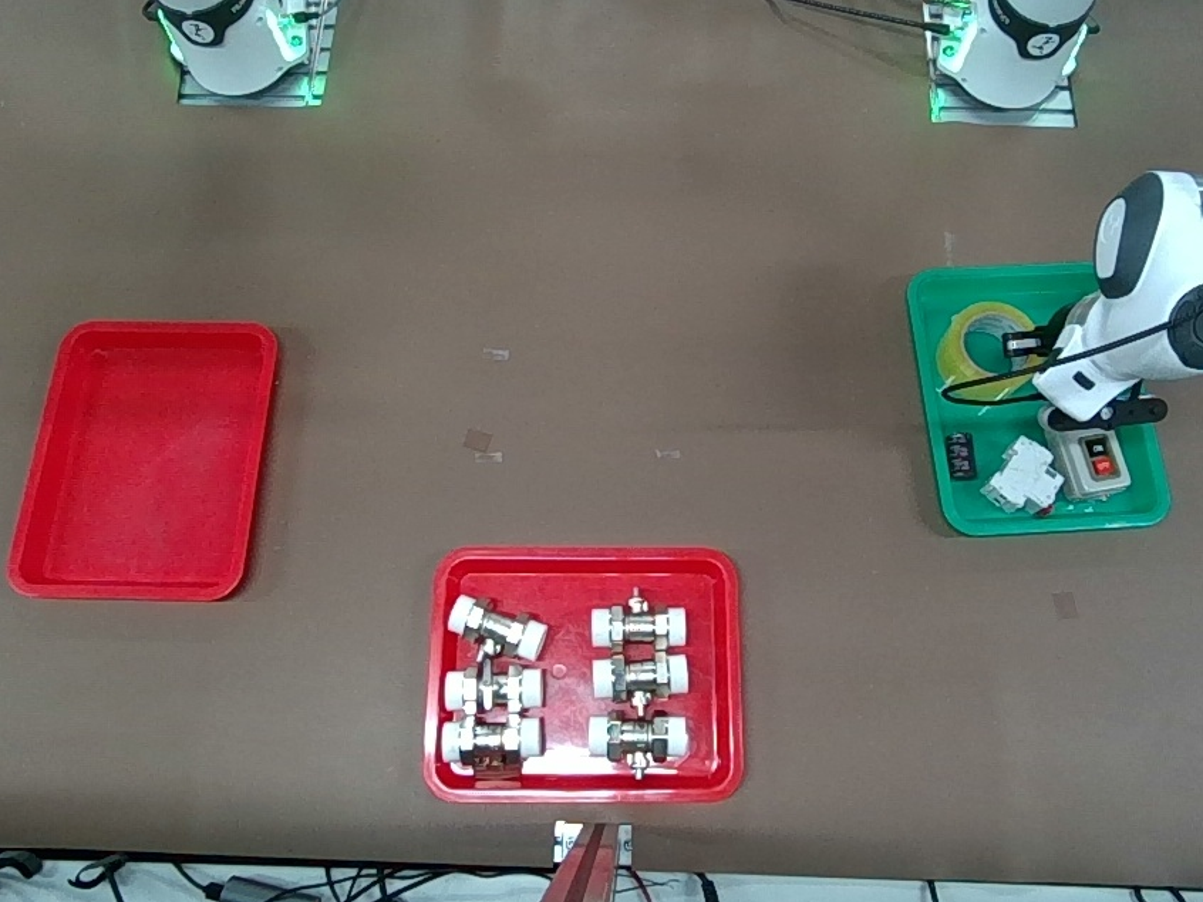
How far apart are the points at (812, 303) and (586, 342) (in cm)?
28.9
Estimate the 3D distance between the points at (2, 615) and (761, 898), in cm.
88.7
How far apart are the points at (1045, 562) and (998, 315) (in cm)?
29.5
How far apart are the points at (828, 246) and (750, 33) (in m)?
0.340
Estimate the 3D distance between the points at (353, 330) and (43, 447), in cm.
38.0
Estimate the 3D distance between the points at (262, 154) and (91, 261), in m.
0.256
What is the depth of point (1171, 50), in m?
1.291
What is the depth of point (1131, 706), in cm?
101.1
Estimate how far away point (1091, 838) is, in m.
0.969
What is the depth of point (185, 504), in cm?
108.3
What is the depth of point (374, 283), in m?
1.182
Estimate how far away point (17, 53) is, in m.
1.287
